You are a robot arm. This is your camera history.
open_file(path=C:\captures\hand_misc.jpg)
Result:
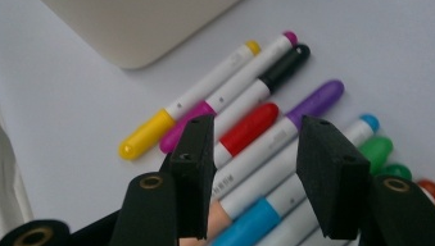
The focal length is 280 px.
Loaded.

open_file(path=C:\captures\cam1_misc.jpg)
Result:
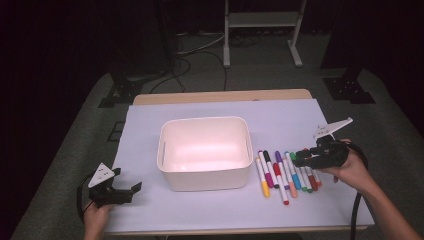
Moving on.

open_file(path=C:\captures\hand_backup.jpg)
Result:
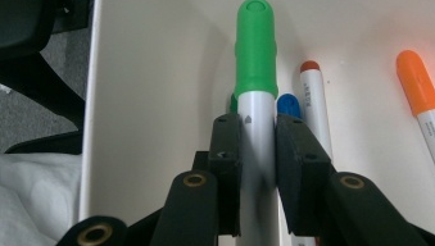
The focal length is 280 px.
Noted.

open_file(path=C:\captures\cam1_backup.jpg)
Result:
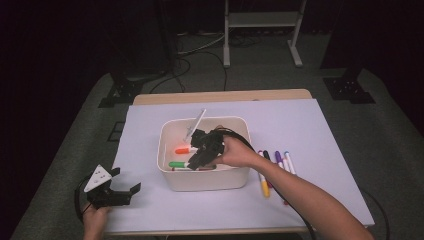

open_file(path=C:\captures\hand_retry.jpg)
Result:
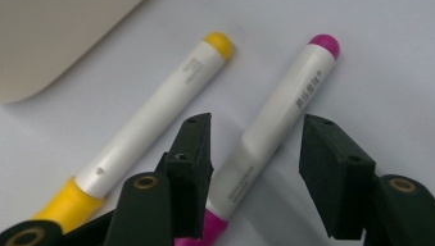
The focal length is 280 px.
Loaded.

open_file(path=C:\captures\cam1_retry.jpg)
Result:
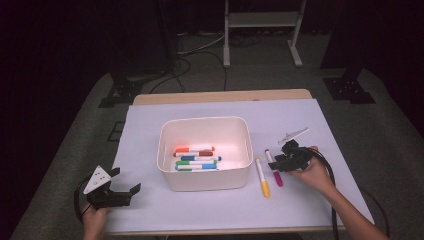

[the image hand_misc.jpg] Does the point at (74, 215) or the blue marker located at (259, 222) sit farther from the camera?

the point at (74, 215)

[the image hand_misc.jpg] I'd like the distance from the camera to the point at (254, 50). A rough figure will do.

about 9 inches

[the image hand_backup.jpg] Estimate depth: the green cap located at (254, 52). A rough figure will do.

about 4 inches

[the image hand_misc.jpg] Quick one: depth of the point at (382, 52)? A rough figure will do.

about 8 inches

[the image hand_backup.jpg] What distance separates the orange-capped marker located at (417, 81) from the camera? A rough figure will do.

about 7 inches

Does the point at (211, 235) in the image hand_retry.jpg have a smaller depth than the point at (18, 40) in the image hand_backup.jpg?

yep

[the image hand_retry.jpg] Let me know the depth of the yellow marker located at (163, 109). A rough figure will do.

about 5 inches

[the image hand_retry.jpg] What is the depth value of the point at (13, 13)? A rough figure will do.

about 4 inches

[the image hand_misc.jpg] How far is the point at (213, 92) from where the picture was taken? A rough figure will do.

about 8 inches

